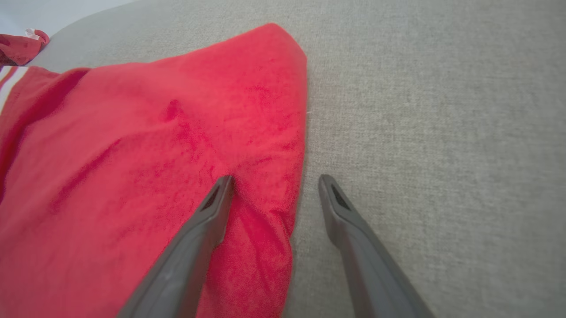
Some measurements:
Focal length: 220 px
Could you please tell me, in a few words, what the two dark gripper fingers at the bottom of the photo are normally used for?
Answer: Grasping and holding objects
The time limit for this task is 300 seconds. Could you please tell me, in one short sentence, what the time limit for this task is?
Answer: The time limit is 300 seconds.
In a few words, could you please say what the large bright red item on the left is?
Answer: A piece of cloth
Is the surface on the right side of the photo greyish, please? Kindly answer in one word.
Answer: Yes
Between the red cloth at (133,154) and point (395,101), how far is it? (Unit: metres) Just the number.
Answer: 0.134
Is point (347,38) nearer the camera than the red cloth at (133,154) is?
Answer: No
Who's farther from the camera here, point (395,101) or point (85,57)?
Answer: point (85,57)
